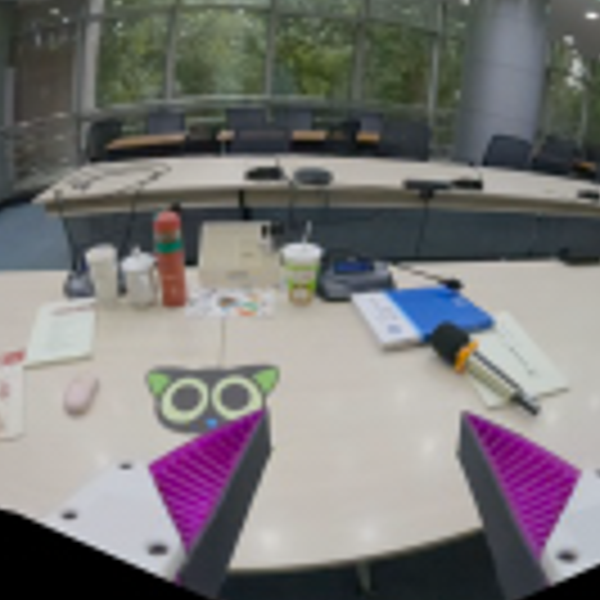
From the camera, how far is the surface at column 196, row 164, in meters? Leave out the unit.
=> 2.41
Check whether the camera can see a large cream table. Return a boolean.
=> True
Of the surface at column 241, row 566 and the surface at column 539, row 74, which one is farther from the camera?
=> surface at column 539, row 74
